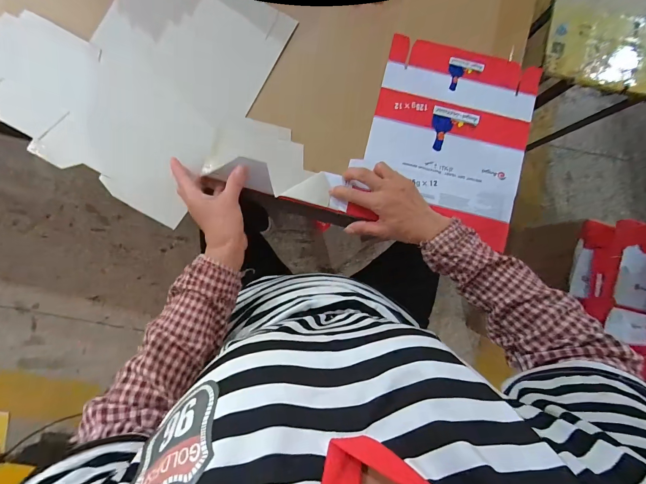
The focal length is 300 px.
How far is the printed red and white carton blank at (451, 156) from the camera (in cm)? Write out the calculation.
Edge pixels: (537, 68), (495, 249)
Actual size ≈ 28.3 cm
Size in pixels = √((537 - 495)² + (249 - 68)²) = 186 px
Distance = focal length × actual size / size in pixels = 300 × 28.3 / 186 = 45.6 cm
